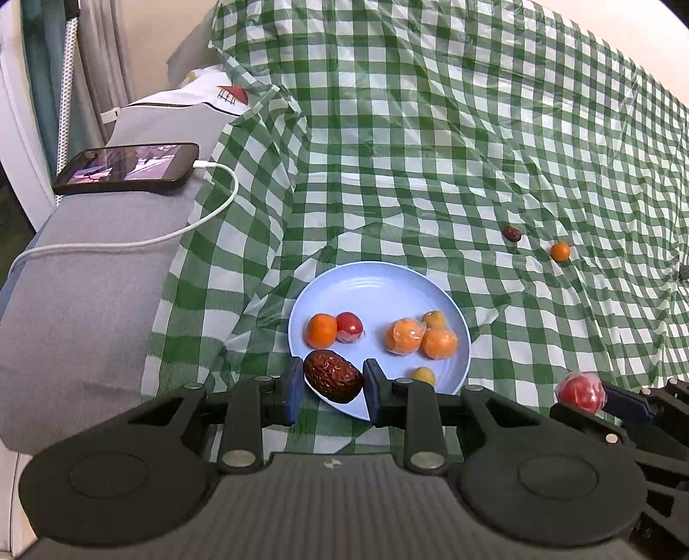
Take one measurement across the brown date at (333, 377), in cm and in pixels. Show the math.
Physical size ≈ 2.9 cm
Endpoints: (305, 359), (359, 394)
Size in the image = √((359 - 305)² + (394 - 359)²) = 64 px
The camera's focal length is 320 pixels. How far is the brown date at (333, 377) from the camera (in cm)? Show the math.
Depth = focal length · physical size / size in the image = 320 · 2.9 / 64 = 14.5 cm
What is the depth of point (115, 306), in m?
0.19
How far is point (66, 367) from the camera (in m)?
0.15
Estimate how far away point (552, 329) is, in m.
0.37
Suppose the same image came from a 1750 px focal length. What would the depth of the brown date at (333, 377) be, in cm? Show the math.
Depth = focal length · physical size / size in the image = 1750 · 2.9 / 64 = 79.3 cm
